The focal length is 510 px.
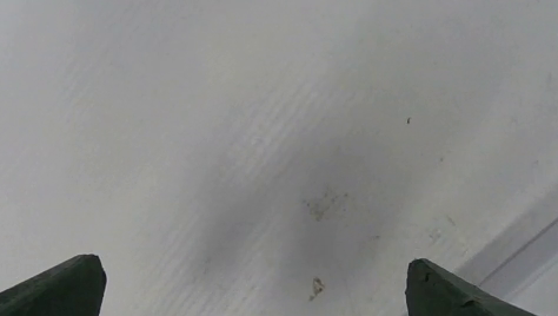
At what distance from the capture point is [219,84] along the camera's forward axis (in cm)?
23.7

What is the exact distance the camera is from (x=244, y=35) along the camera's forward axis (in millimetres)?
237

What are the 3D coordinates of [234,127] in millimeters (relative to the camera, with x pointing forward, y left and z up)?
(237, 20, 13)

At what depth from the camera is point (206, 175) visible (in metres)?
0.238

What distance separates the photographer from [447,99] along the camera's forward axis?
0.749 ft

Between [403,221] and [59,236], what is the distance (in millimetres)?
164

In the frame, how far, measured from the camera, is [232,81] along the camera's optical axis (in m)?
0.237

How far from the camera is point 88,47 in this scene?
243 mm

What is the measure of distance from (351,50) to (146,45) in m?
0.094

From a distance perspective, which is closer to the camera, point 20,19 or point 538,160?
point 538,160

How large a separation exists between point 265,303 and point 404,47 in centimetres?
13.1

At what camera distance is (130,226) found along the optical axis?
24.0 cm

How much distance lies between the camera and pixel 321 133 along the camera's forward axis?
233mm

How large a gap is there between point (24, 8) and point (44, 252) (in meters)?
0.117

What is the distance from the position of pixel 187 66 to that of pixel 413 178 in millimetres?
115

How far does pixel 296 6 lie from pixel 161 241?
0.406ft

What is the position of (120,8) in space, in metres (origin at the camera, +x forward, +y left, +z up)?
(0.242, 0.073, 0.068)

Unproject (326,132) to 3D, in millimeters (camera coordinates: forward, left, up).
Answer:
(233, -21, 11)

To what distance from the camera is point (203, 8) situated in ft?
0.782
